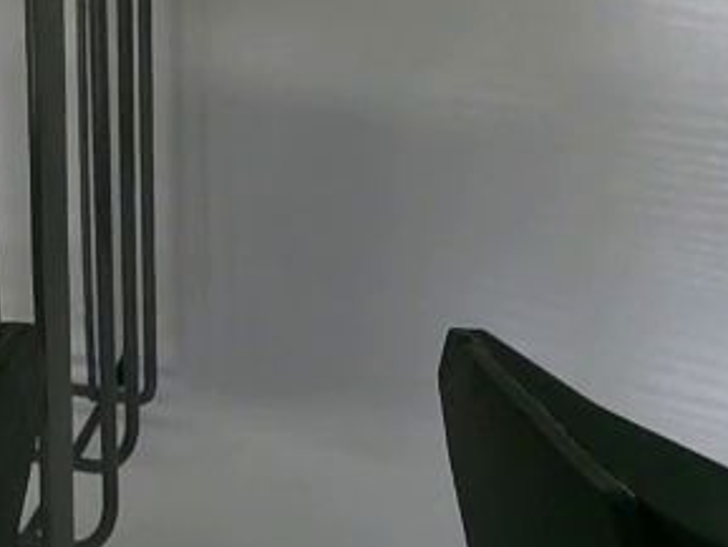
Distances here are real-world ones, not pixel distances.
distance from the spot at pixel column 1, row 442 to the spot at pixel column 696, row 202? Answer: From the spot at pixel column 1, row 442 to the spot at pixel column 696, row 202 it is 17.7 centimeters.
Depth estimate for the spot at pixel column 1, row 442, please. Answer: The camera sees the spot at pixel column 1, row 442 at a depth of 12.5 centimeters.
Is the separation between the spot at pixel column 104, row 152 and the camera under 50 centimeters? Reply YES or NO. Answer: YES
